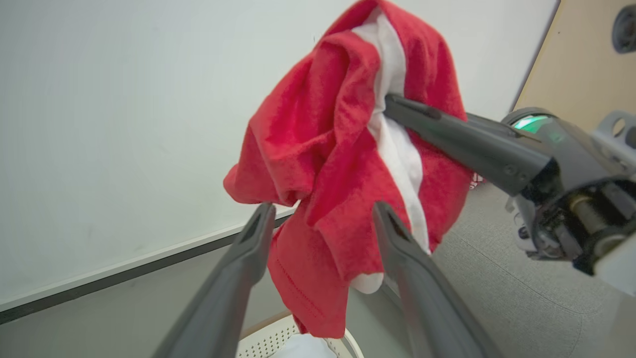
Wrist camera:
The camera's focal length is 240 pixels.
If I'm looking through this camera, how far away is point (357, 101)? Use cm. From the viewpoint of this photo, point (357, 101) is 11.3 centimeters away.
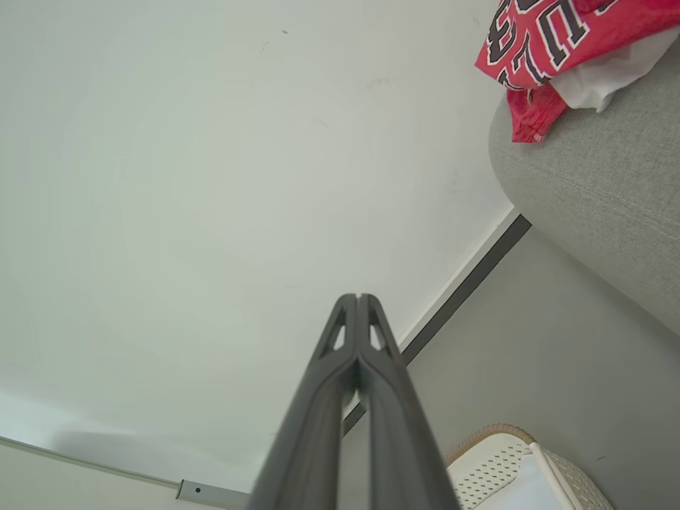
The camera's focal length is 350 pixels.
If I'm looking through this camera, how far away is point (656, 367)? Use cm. From the viewpoint of this photo, point (656, 367) is 40.2 centimeters away.
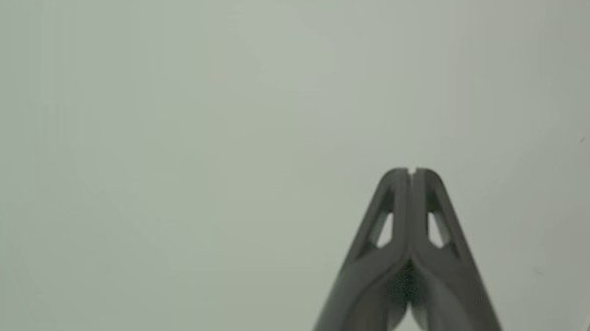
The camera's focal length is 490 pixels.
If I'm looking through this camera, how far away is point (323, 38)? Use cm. From the viewpoint of this photo, point (323, 38) is 64.8 centimeters away.
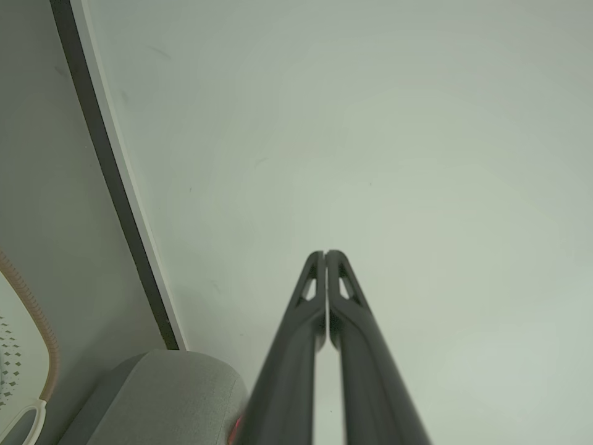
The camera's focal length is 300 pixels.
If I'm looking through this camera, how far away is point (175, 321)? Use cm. From the viewpoint of this photo, point (175, 321) is 91.0 centimeters away.
